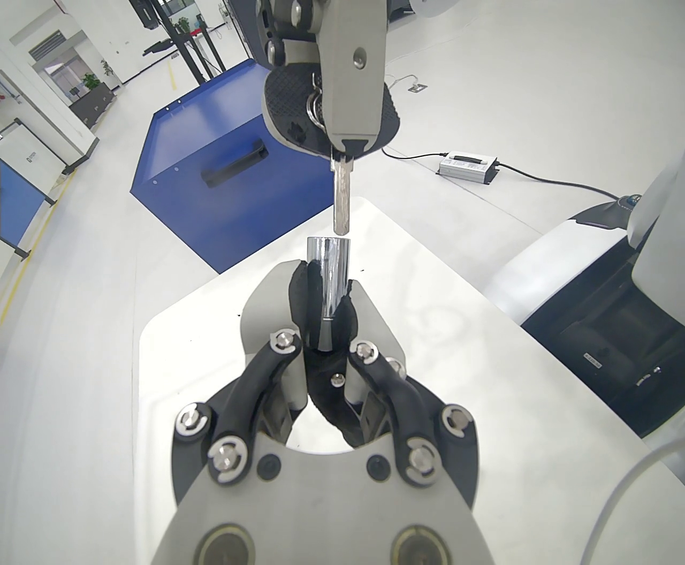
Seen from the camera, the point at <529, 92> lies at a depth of 1592 millimetres.
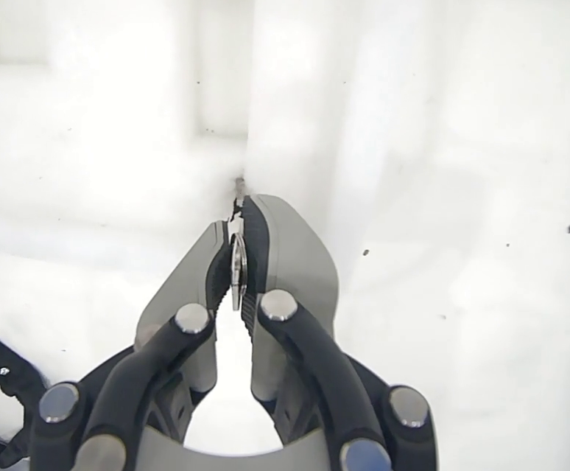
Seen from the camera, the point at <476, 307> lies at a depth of 201 millimetres.
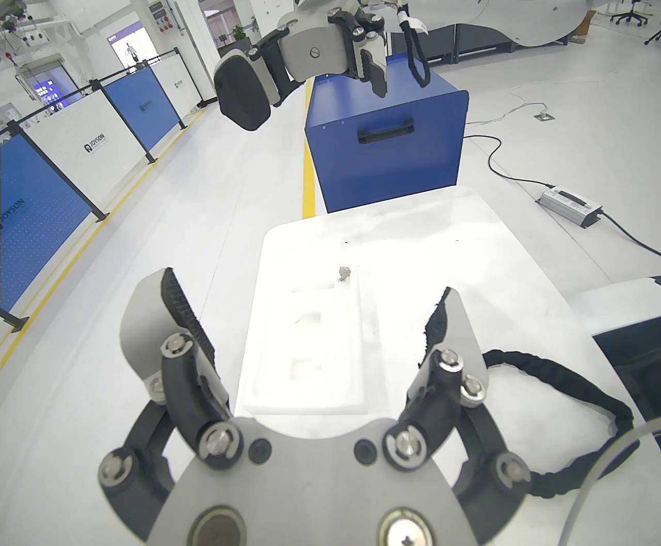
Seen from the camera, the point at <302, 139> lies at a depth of 2714 millimetres.
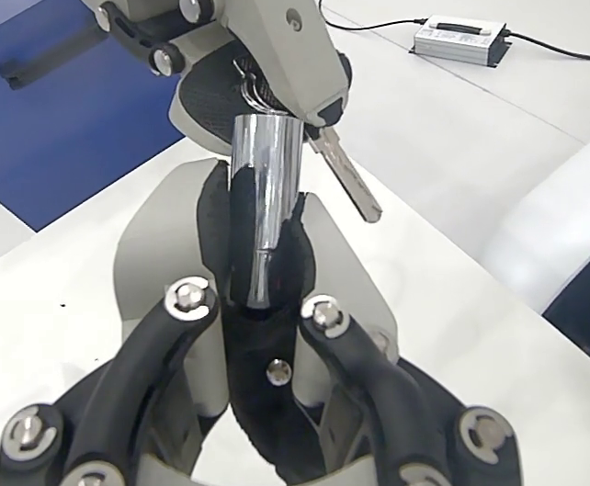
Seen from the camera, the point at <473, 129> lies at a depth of 1250 millimetres.
